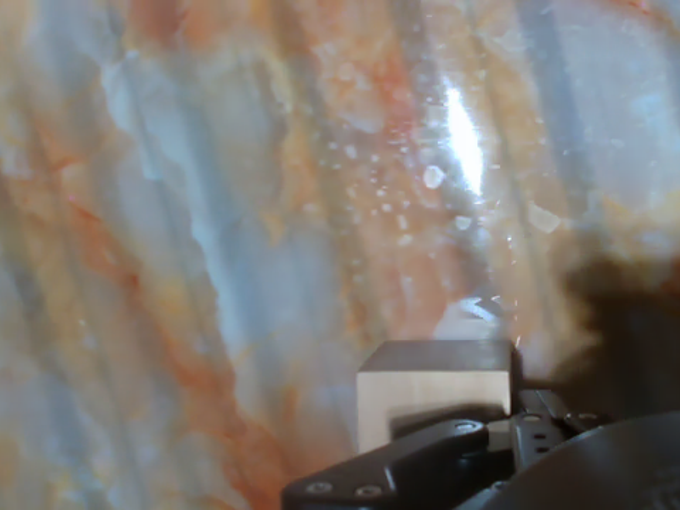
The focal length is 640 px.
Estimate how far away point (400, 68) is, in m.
0.241
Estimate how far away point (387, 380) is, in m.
0.192
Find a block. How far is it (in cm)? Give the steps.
Pixel: (431, 381)
Opposite edges: (358, 398), (511, 391)
Span in pixels = √((511 - 358)² + (398 - 391)²) = 153 px
True span ≈ 4.6 cm
Distance = focal length × true span / span in pixels = 640 × 4.6 / 153 = 19.2 cm
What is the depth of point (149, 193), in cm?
25.7
